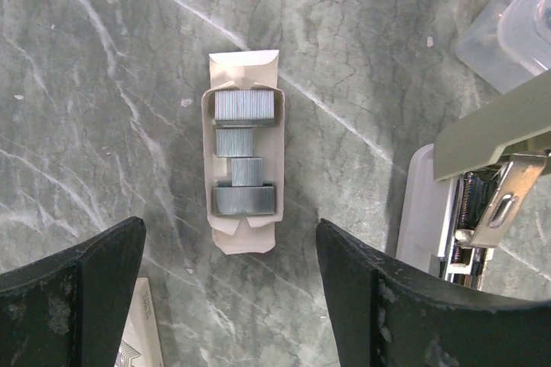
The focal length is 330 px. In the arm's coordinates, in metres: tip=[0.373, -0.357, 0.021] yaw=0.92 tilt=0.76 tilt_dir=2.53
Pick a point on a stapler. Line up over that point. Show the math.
Stapler: at (507, 131)
Where the gripper would land: (229, 224)
Offset right in the picture ≈ 0.083 m
Offset up in the picture ≈ 0.040 m
Picture right, in the arm's axes = (cos(yaw), sin(yaw)) = (cos(0.92), sin(0.92)) = (0.606, 0.796)
Picture up, in the arm's axes = (-sin(yaw), cos(yaw)) = (-0.796, 0.606)
Move = offset right · picture right + offset up · picture up = 0.083 · (0.606, 0.796) + 0.040 · (-0.796, 0.606) = (0.018, 0.090) m
Goal = tip + move = (0.373, -0.357) + (0.018, 0.090) = (0.391, -0.267) m
Length of the move = √(0.018² + 0.090²) = 0.092 m
Lined up before the move (within 0.02 m)? 0.092 ≥ 0.02, so no
